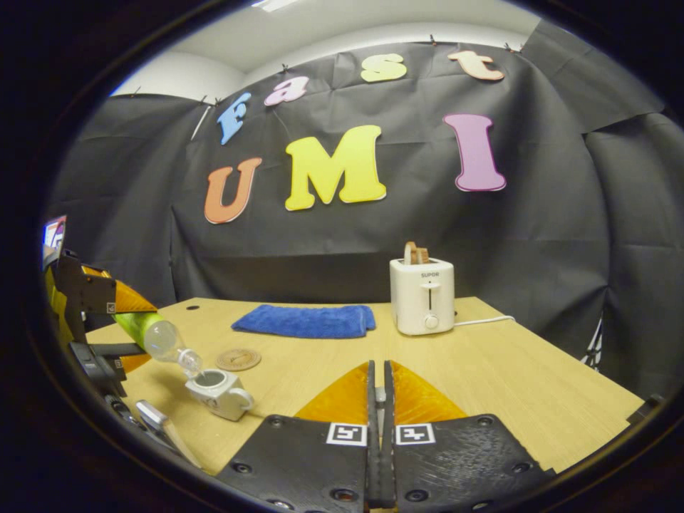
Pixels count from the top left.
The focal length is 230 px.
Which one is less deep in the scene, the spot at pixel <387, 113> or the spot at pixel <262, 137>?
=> the spot at pixel <387, 113>
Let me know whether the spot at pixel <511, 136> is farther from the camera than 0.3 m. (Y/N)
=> Y
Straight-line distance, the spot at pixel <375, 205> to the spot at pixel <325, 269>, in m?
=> 0.274 m
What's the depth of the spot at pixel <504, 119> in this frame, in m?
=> 0.448 m
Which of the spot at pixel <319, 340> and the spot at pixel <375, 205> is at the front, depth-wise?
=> the spot at pixel <319, 340>
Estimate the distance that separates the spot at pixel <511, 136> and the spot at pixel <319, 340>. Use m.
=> 0.820 m
